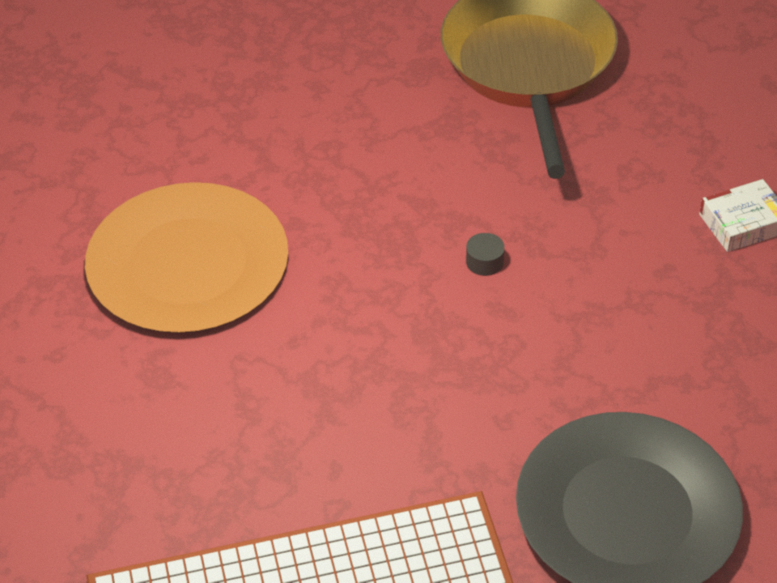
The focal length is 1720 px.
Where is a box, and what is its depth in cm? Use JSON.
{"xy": [741, 214], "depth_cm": 212.7}
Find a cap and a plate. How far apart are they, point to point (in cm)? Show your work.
Cap: pixel (485, 254), depth ≈ 209.0 cm
Plate: pixel (629, 501), depth ≈ 187.8 cm
Offset in the image plane ≈ 31.0 cm
Depth offset = 209.0 - 187.8 = 21.2 cm
Total distance = sqrt(offset in the image plane^2 + depth offset^2) = sqrt(31.0^2 + 21.2^2) = 37.6 cm
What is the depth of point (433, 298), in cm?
208.2
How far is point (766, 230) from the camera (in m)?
2.124
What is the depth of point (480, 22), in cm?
241.0
